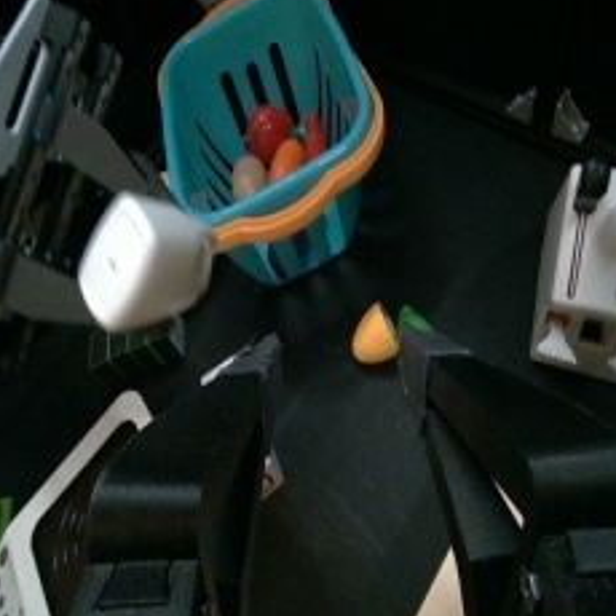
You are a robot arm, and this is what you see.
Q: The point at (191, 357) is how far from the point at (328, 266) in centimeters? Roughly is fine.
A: 16 centimetres
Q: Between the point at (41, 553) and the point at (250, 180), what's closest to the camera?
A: the point at (41, 553)
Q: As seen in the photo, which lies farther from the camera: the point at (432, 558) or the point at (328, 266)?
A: the point at (328, 266)
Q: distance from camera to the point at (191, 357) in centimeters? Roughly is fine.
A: 44 centimetres
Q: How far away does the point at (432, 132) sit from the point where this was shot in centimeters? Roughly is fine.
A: 48 centimetres
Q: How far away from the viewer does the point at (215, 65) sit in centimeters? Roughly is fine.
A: 48 centimetres
